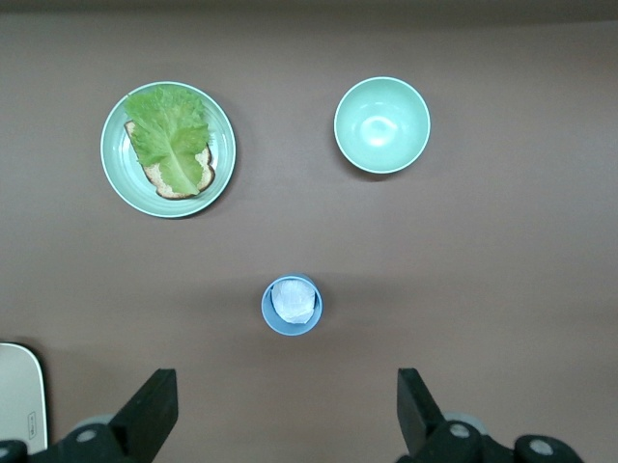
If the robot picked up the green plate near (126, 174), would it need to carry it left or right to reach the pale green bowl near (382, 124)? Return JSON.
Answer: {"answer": "right"}
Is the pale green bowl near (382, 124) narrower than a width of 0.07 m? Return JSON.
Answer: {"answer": false}
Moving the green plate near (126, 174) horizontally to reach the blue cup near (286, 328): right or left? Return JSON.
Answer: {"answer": "right"}
